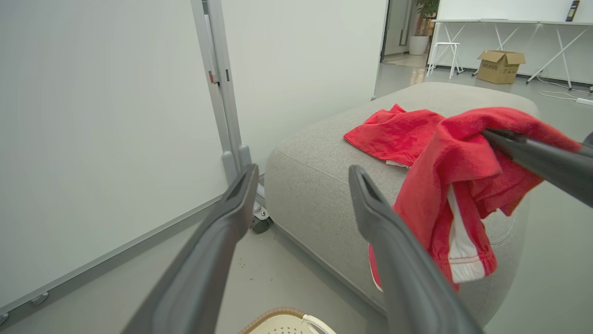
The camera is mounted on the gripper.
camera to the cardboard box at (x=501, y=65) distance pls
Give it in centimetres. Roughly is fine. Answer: 241 centimetres.
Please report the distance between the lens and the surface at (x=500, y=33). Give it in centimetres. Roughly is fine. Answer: 261 centimetres.
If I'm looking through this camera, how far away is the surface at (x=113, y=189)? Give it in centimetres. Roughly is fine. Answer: 58 centimetres.
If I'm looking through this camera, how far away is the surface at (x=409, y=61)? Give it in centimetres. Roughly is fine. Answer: 405 centimetres.
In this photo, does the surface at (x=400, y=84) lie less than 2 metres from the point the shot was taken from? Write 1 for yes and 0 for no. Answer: 0
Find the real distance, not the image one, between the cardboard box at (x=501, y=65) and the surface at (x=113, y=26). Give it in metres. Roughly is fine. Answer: 3.39 metres.
